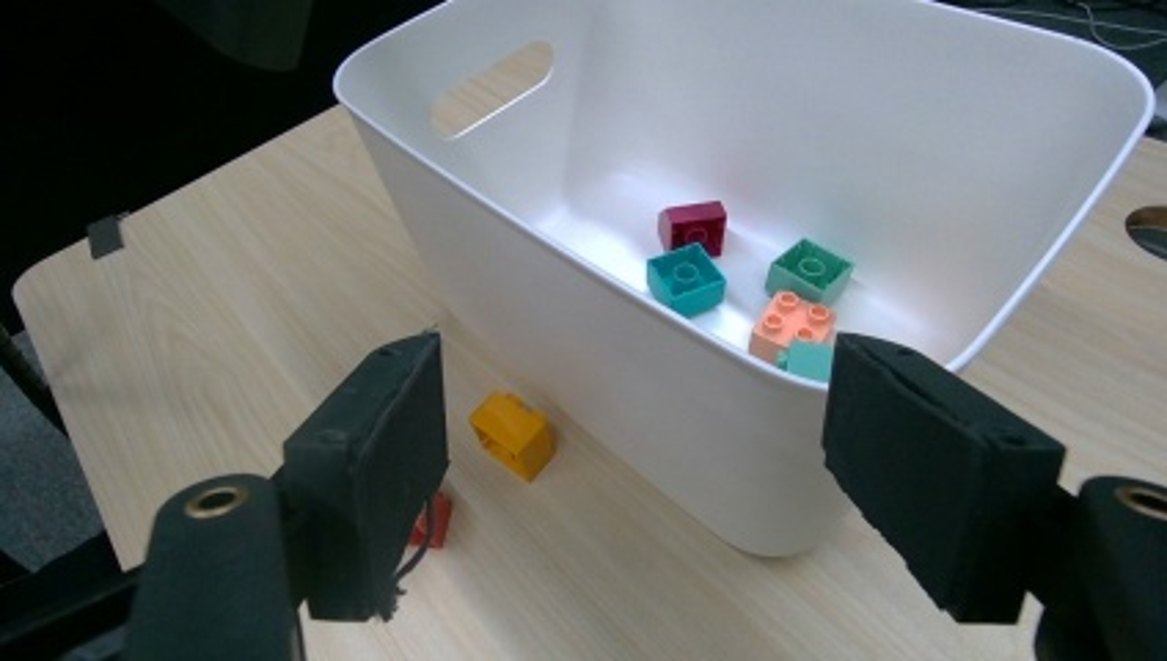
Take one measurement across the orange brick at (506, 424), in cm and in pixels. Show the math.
Physical size ≈ 4.2 cm
Endpoints: (481, 405), (550, 460)
Apparent size = √((550 − 481)² + (460 − 405)²) = 88 px
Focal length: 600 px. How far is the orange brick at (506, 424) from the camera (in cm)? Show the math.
Distance from the camera = focal length × physical size ÷ apparent size = 600 × 4.2 ÷ 88 = 28.6 cm
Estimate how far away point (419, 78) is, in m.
0.280
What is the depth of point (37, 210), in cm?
54.8
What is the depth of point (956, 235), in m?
0.266
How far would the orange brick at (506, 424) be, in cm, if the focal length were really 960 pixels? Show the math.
Distance from the camera = focal length × physical size ÷ apparent size = 960 × 4.2 ÷ 88 = 45.8 cm
